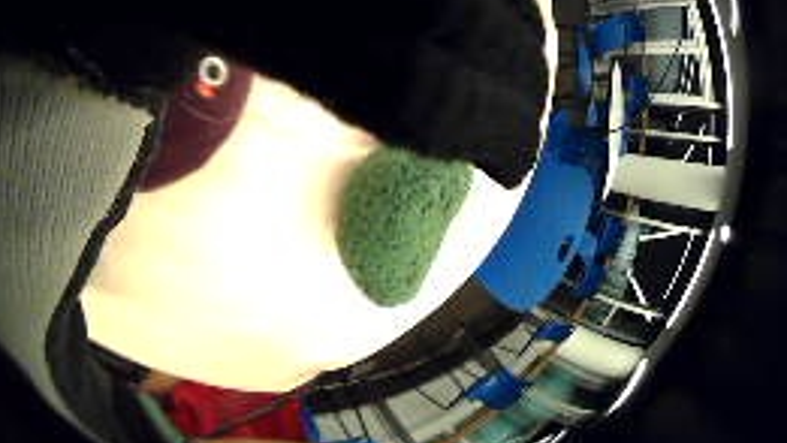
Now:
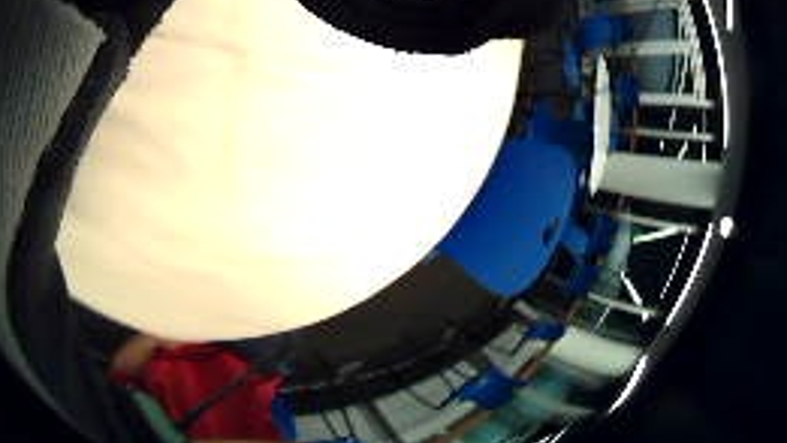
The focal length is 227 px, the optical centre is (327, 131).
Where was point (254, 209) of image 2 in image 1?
[310, 283]
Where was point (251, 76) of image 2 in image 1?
[308, 161]
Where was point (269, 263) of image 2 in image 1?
[321, 322]
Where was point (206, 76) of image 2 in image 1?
[257, 165]
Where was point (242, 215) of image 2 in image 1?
[298, 289]
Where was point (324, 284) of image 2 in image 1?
[368, 331]
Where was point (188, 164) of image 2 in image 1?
[242, 252]
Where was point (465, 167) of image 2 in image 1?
[499, 211]
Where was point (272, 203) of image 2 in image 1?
[327, 276]
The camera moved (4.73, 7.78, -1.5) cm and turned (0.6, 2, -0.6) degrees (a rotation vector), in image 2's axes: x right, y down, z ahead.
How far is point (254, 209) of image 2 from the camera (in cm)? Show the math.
Same point in image 1: (310, 283)
Lens distortion: too large to triangulate
Depth by eye ≈ 21.7 cm
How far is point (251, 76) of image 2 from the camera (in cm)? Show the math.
Same point in image 1: (308, 161)
Lens distortion: small
With the camera's turn undone = (308, 161) rotated by (-0.6, -2, 0.6) degrees = (300, 163)
Shift in y = 163 − 76 = 87 px
Pixels from centre = 163 − 131 = 32 px
Depth = (focal length × move down − pixels from centre × move ahead) / shift = (227 × 7.78 − 32 × (-1.5)) / 87 = (1766.06 − (-48)) / 87 = 1814.06 / 87 = 20.9 cm
